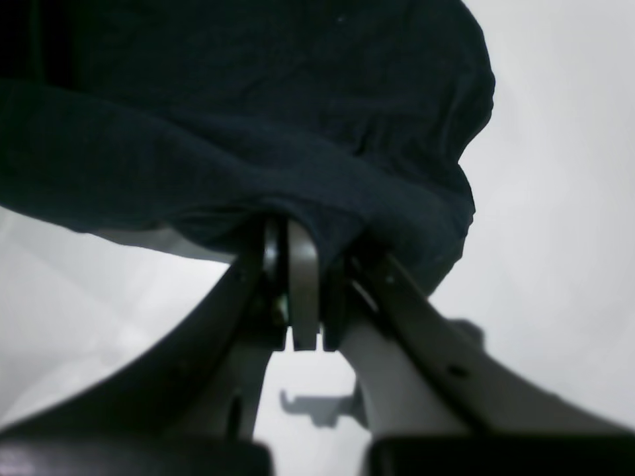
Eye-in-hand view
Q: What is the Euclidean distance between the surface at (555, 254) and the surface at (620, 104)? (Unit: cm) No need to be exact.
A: Straight line: 12 cm.
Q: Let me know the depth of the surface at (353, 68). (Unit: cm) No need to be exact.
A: That's 22 cm.
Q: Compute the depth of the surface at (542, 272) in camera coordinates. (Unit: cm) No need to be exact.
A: Around 26 cm.
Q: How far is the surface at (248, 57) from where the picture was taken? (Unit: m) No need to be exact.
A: Around 0.23 m.
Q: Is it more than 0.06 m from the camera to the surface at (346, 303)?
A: yes
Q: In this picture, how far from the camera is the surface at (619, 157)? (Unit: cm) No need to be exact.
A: The camera is 26 cm from the surface at (619, 157).
